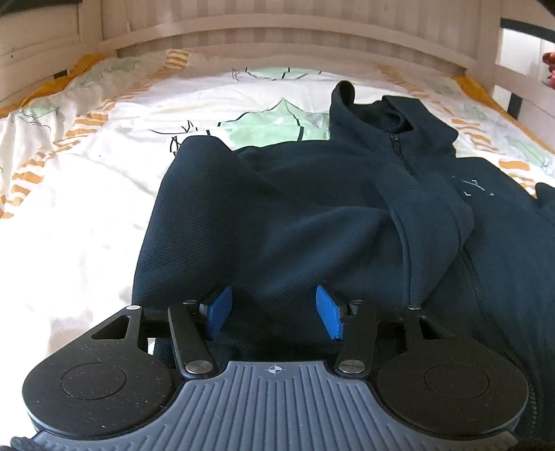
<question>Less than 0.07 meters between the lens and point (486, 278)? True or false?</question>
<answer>false</answer>
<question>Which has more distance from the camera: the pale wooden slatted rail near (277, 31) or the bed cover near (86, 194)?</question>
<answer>the pale wooden slatted rail</answer>
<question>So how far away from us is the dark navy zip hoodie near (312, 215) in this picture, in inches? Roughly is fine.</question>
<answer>roughly 7 inches</answer>
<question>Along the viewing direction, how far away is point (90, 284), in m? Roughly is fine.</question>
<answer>roughly 0.14 meters</answer>
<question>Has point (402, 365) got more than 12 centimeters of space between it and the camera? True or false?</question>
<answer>false</answer>
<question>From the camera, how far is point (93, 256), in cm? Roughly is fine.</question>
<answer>roughly 15 centimeters</answer>
